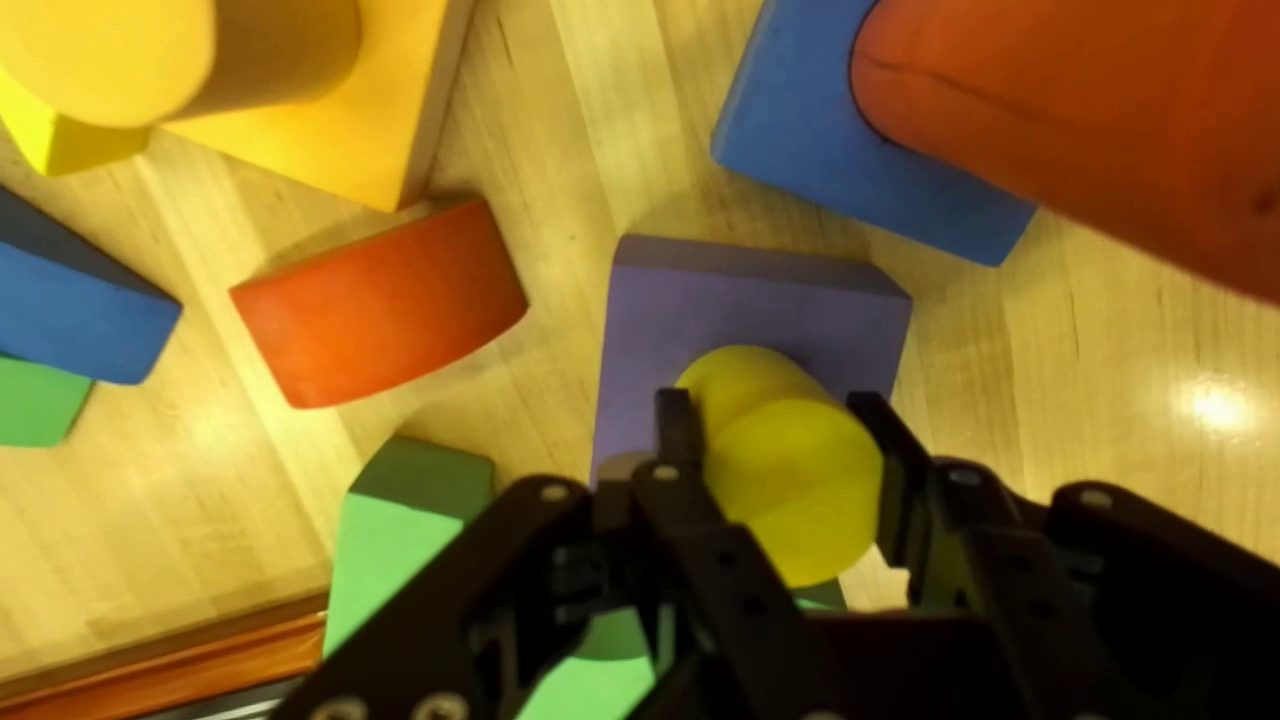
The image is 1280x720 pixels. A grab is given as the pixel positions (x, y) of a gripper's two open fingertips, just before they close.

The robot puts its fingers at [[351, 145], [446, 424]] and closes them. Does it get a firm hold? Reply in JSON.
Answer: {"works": false, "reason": "blocked"}

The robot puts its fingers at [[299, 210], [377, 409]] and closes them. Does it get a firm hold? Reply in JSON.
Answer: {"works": true}

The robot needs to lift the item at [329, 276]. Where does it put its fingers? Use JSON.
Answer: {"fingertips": [[347, 200], [437, 384]]}

